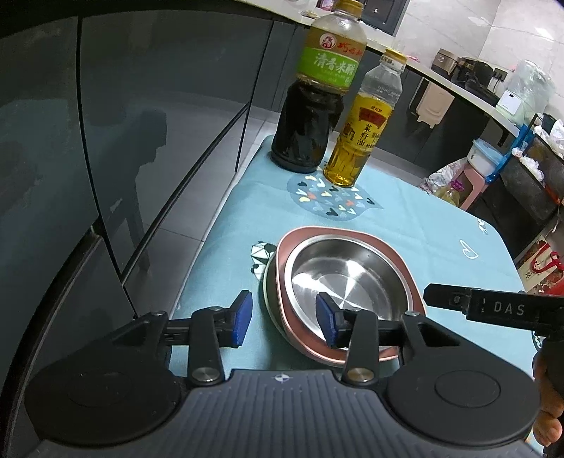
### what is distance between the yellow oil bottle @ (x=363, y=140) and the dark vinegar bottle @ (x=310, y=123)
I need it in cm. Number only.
7.6

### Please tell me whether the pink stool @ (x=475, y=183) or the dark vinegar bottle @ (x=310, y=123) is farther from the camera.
pink stool

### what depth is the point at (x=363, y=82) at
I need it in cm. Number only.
29.5

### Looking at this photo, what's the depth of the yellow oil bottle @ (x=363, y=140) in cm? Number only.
33.5

